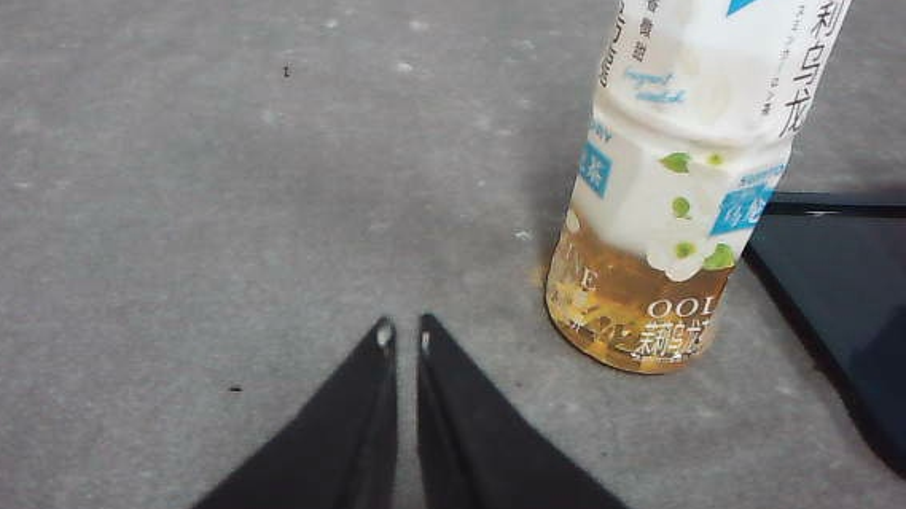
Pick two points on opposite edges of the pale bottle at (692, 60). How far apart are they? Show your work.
Real size ≈ 5.7 cm
Endpoints: (613, 34), (812, 100)
Size in pixels = √((812 − 613)² + (100 − 34)²) = 210 px
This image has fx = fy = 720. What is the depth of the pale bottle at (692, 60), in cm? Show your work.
Distance = focal length × real size ÷ size in pixels = 720 × 5.7 ÷ 210 = 19.5 cm
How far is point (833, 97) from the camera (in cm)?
48.3
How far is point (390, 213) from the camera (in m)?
0.343
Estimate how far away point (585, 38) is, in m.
0.539
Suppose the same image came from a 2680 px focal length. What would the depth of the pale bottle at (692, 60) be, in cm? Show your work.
Distance = focal length × real size ÷ size in pixels = 2680 × 5.7 ÷ 210 = 72.7 cm
